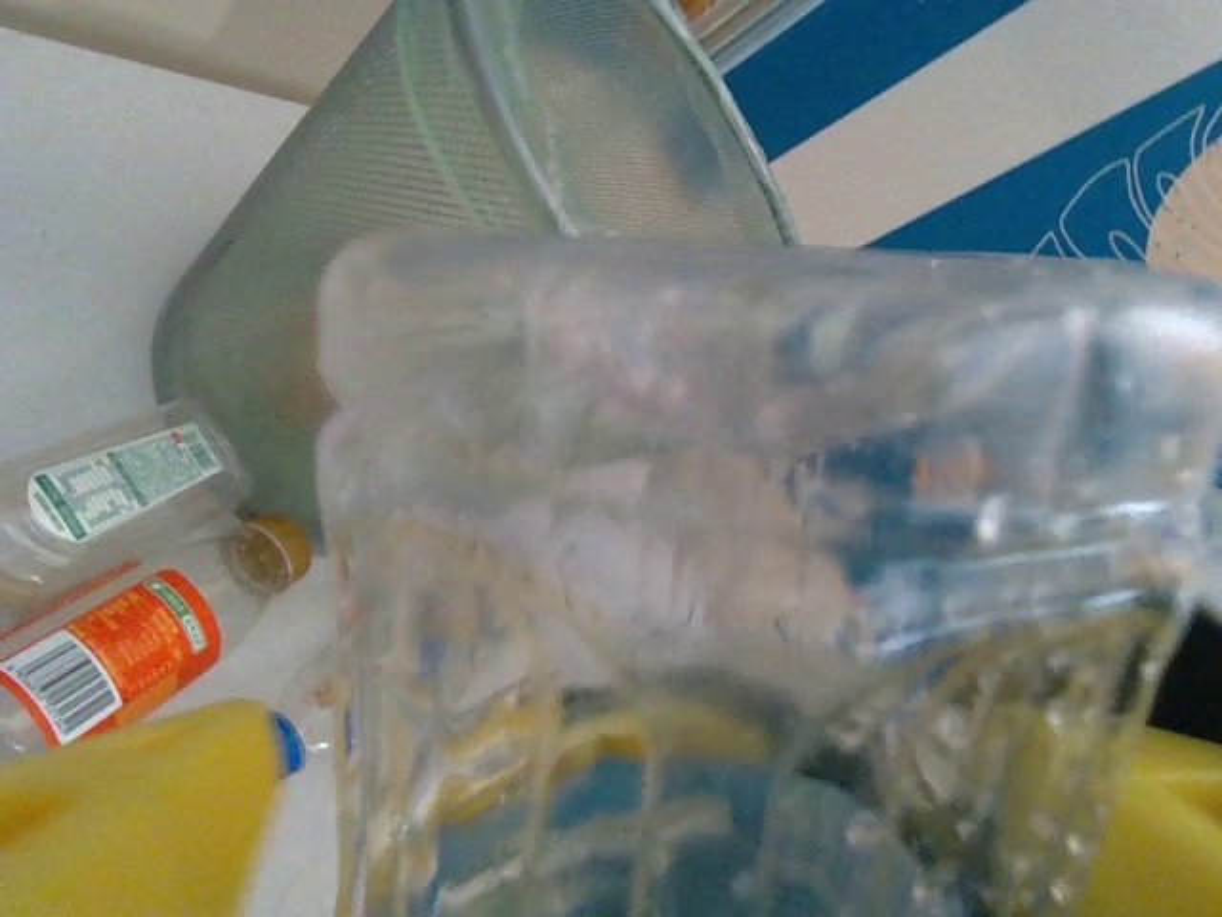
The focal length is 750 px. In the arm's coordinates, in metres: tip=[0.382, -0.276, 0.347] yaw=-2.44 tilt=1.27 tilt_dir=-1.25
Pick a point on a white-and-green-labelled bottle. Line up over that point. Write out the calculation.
White-and-green-labelled bottle: at (113, 478)
Where the gripper would land: left of the image
Offset right in the image: about -0.015 m (measured in the arm's xy plane; from this camera angle, the point appears right of the landing spot)
Offset up in the image: about 0.151 m
Image right, in the arm's axes = (cos(yaw), sin(yaw)) = (cos(-2.44), sin(-2.44)) = (-0.764, -0.645)
Image up, in the arm's axes = (-sin(yaw), cos(yaw)) = (0.645, -0.764)
Move = offset right * image right + offset up * image up = -0.015 * (-0.764, -0.645) + 0.151 * (0.645, -0.764) = (0.109, -0.106) m
Target = tip + move = (0.382, -0.276) + (0.109, -0.106) = (0.491, -0.382) m
Distance to move = sqrt(0.109^2 + (-0.106)^2) = 0.152 m
Lined up to begin with (within 0.02 m)? 0.152 >= 0.02, so no
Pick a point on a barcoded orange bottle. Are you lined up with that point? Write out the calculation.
Barcoded orange bottle: at (104, 660)
Where the gripper would land: left of the image
Offset right in the image: about 0.009 m
Offset up in the image: about 0.080 m
Image right, in the arm's axes = (cos(yaw), sin(yaw)) = (cos(-2.44), sin(-2.44)) = (-0.764, -0.645)
Image up, in the arm's axes = (-sin(yaw), cos(yaw)) = (0.645, -0.764)
Move = offset right * image right + offset up * image up = 0.009 * (-0.764, -0.645) + 0.080 * (0.645, -0.764) = (0.045, -0.067) m
Target = tip + move = (0.382, -0.276) + (0.045, -0.067) = (0.427, -0.343) m
Distance to move = sqrt(0.045^2 + (-0.067)^2) = 0.081 m
Lined up (within 0.02 m)? 0.081 >= 0.02, so no
